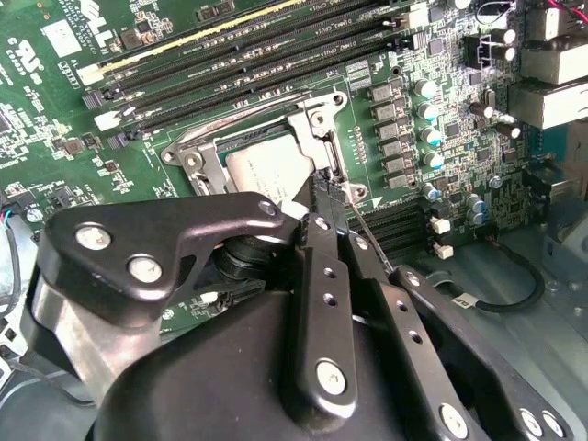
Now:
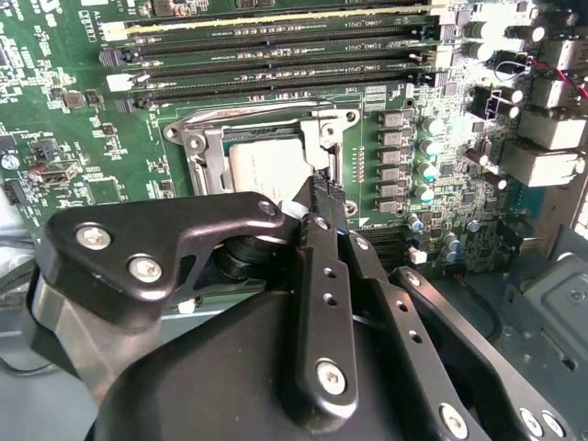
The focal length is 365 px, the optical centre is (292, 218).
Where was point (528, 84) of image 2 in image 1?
[521, 20]
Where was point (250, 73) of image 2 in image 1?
[228, 82]
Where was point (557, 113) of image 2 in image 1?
[561, 43]
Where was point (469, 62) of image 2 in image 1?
[450, 13]
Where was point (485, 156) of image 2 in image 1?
[490, 107]
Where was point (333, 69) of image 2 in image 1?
[309, 56]
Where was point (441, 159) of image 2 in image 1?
[443, 121]
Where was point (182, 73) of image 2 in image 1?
[163, 98]
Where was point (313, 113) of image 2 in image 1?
[299, 105]
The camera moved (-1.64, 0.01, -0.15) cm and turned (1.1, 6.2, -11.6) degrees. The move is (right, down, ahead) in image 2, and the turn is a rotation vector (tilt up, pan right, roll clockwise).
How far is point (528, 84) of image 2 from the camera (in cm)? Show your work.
Same point in image 1: (521, 20)
Lens distortion: small
With the camera's turn undone = (521, 20) rotated by (-1.1, -6.2, 11.6) degrees = (499, 83)
Disparity in x = 499 − 528 = -29 px
Pixels from centre = 499 − 292 = 207 px
Depth = (focal length × move right − pixels from centre × move ahead) / disparity = (365 × (-1.64) − 207 × (-0.15)) / (-29) = (-598.6 − (-31.05)) / (-29) = -567.55 / (-29) = 19.6 cm
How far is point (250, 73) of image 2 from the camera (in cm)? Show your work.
Same point in image 1: (228, 82)
Lens distortion: small
With the camera's turn undone = (228, 82) rotated by (-1.1, -6.2, 11.6) degrees = (216, 73)
Disparity in x = 216 − 250 = -34 px
Pixels from centre = 216 − 292 = -76 px
Depth = (focal length × move right − pixels from centre × move ahead) / disparity = (365 × (-1.64) − (-76) × (-0.15)) / (-34) = (-598.6 − 11.4) / (-34) = -610 / (-34) = 17.9 cm
